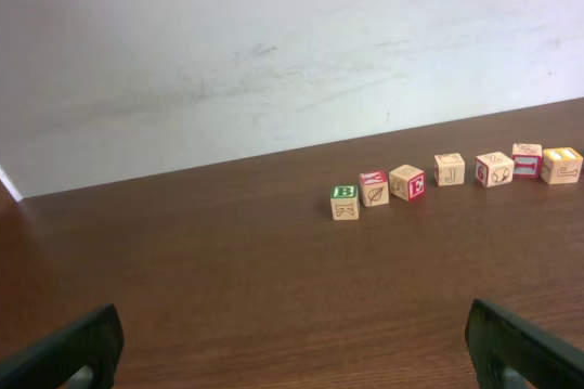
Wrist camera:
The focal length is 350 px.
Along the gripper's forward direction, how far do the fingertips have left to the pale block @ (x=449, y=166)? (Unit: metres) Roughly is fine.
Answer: About 0.33 m.
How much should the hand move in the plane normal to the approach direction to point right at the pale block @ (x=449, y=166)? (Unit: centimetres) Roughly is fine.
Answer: Move 18 cm to the right and 8 cm down.
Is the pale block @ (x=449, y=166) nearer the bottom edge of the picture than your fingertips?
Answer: No.
